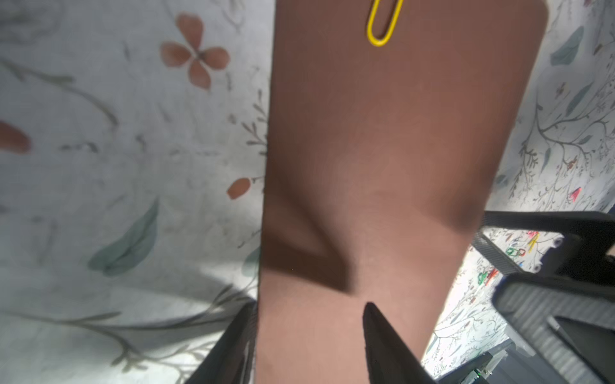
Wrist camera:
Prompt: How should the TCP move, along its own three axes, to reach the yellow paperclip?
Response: 0.023m to the right; 0.097m up; 0.024m forward

